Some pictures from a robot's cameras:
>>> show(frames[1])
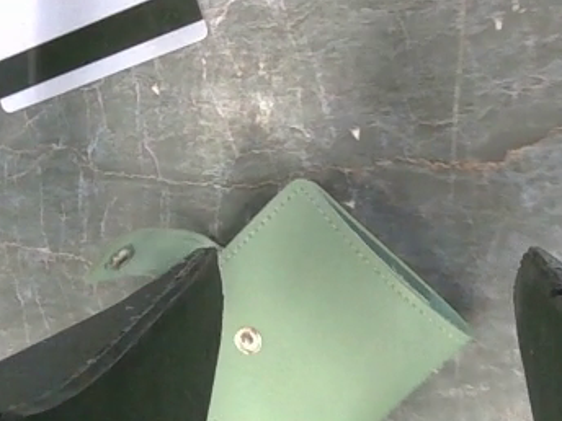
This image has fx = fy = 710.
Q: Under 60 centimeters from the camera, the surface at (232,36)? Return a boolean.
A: true
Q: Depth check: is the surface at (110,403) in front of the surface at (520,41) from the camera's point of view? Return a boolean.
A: true
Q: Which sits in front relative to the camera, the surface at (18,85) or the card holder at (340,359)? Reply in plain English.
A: It's the card holder at (340,359).
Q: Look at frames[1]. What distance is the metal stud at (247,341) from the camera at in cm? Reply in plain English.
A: Roughly 23.6 centimeters.
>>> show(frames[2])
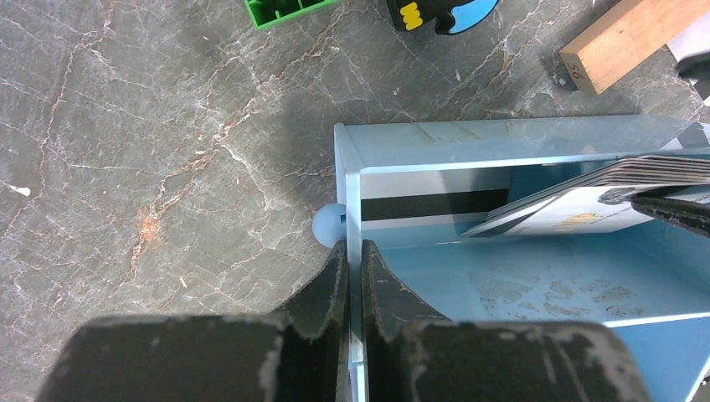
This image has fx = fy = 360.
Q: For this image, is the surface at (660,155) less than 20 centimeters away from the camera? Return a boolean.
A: true
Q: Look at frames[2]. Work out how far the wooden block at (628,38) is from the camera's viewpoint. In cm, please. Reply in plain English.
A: The camera is 15.6 centimeters from the wooden block at (628,38).
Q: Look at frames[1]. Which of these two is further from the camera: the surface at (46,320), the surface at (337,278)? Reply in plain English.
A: I think the surface at (46,320).
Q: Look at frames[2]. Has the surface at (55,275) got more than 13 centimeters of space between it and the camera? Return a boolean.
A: true
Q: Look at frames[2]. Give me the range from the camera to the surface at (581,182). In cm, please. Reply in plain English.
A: Somewhere near 12.5 centimeters.
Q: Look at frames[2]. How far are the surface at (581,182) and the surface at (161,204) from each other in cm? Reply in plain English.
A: Estimated: 18.6 centimeters.
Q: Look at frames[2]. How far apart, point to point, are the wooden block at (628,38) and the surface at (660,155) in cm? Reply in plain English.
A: Approximately 6.9 centimeters.
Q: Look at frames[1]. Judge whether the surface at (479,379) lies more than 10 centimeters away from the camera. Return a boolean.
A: true
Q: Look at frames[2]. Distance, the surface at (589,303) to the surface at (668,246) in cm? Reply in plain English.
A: They're about 5.6 centimeters apart.
